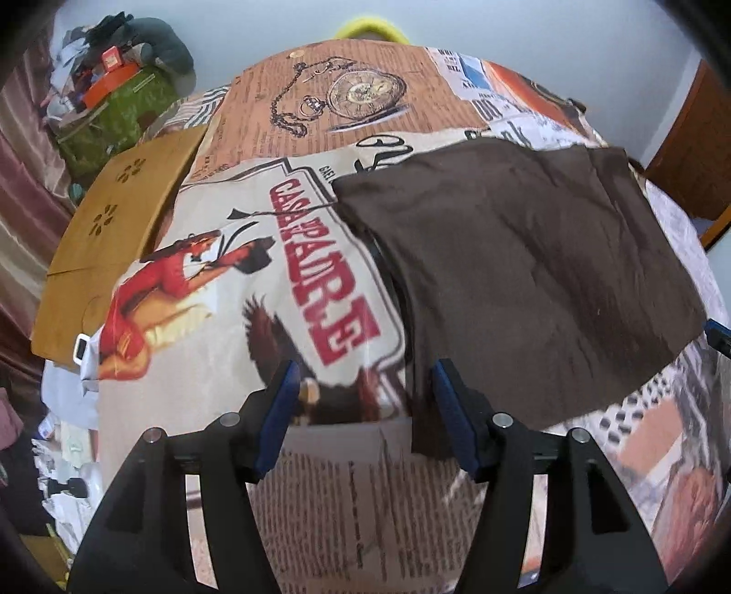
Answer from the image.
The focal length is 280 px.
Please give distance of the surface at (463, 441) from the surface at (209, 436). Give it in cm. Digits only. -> 8
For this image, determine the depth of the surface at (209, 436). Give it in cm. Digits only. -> 7
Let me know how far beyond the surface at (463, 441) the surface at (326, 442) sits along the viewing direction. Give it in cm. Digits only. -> 6
